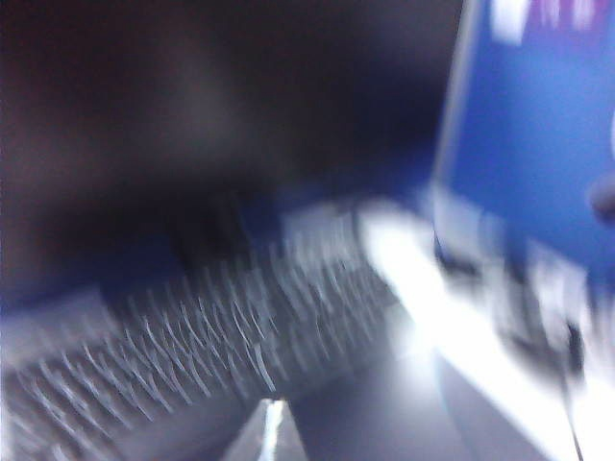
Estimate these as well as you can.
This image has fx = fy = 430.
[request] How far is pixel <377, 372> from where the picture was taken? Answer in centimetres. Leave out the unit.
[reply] 43.7
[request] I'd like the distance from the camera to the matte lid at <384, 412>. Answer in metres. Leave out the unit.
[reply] 0.403
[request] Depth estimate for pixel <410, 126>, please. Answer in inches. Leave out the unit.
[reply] 21.1
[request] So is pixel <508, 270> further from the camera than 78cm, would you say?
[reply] no
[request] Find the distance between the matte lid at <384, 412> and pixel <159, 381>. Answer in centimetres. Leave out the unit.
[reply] 21.5
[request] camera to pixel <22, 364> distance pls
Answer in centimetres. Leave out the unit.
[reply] 41.1
